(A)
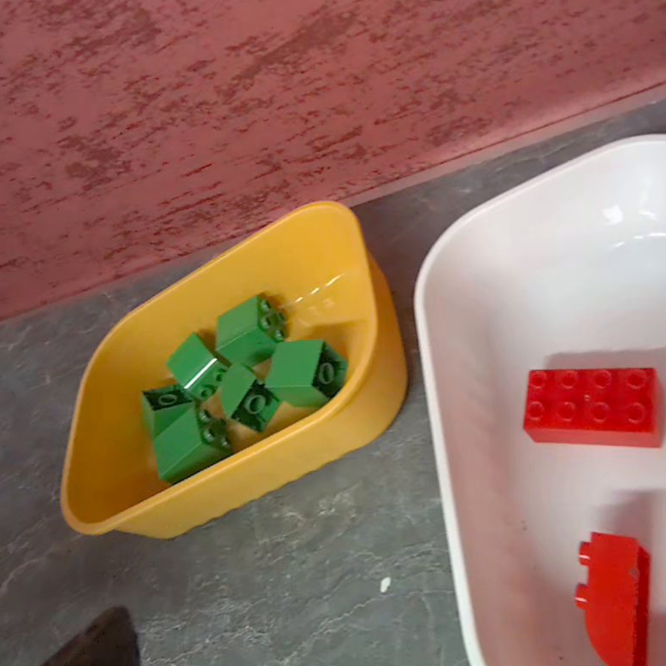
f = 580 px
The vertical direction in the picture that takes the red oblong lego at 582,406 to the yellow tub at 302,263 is up.
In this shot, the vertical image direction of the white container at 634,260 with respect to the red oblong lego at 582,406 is up.
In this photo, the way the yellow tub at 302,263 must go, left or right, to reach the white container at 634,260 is right.
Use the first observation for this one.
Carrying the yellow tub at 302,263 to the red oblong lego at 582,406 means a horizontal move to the right in the frame.
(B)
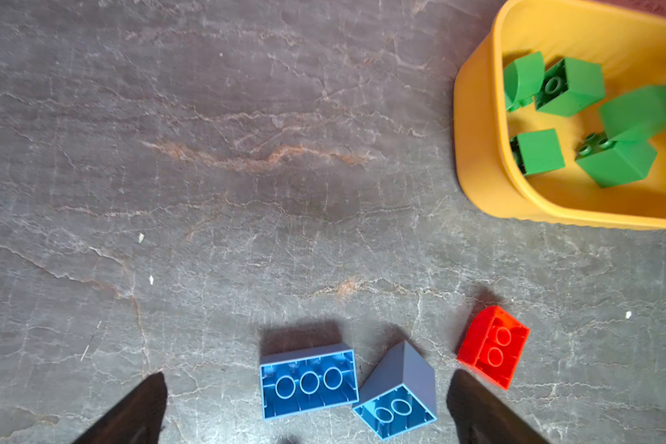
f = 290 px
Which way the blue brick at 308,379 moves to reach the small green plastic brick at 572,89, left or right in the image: right.
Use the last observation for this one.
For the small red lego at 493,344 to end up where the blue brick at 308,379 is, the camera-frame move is 14.2 cm left, 1.2 cm down and 2.7 cm back.
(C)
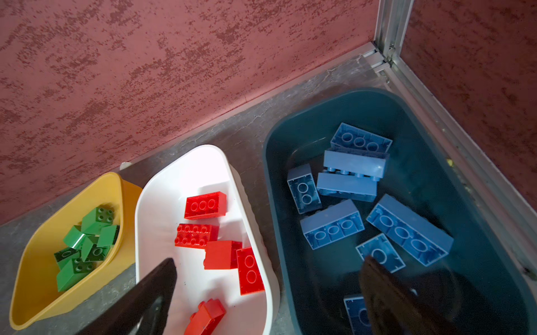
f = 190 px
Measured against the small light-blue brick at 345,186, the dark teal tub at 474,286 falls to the right in the image.
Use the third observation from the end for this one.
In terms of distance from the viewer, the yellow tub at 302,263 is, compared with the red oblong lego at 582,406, farther.
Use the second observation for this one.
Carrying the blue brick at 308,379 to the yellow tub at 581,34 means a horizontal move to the right in the frame.
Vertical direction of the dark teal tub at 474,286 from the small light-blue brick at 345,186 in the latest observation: down
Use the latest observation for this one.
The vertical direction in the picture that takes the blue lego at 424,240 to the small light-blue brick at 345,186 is up.
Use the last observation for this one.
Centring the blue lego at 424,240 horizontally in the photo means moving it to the left.
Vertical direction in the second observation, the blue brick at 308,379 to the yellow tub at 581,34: up.
